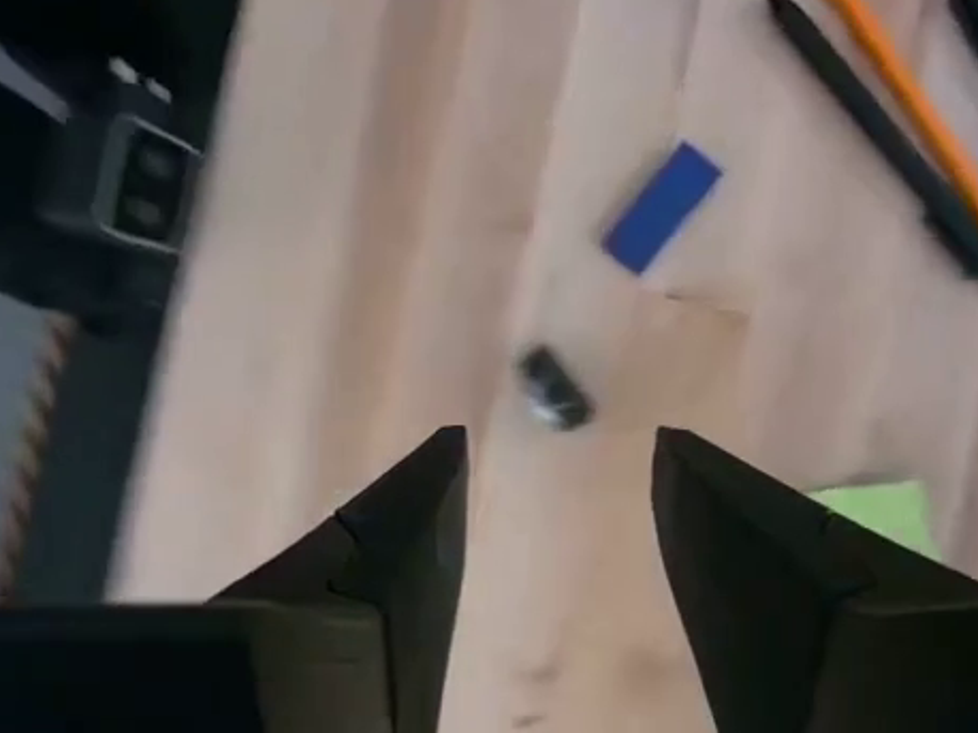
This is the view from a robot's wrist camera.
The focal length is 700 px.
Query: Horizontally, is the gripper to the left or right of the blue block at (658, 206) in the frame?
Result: Left
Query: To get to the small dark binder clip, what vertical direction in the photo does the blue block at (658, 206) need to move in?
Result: Down
